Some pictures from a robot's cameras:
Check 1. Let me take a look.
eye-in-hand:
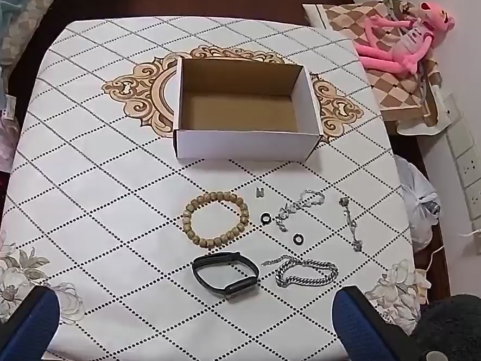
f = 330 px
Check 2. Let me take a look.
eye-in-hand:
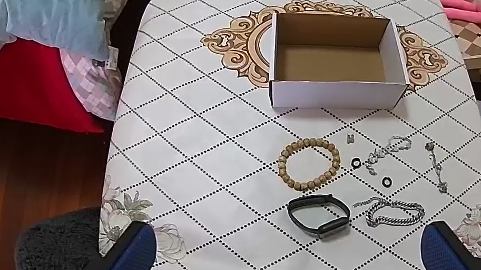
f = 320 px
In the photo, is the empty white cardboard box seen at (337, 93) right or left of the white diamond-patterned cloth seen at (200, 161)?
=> right
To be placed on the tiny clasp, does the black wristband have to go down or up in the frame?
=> up
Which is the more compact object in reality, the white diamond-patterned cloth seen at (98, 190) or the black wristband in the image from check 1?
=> the black wristband
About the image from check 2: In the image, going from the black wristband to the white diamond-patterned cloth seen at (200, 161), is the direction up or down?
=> up
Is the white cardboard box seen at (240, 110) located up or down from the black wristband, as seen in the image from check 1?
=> up
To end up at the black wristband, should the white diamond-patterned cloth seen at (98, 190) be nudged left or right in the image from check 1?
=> right
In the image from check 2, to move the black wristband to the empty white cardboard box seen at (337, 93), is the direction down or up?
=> up
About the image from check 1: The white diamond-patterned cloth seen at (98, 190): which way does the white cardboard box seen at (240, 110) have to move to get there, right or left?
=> left
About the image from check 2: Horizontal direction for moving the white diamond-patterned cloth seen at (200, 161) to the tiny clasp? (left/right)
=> right
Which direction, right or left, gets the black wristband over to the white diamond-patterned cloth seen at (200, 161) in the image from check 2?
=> left
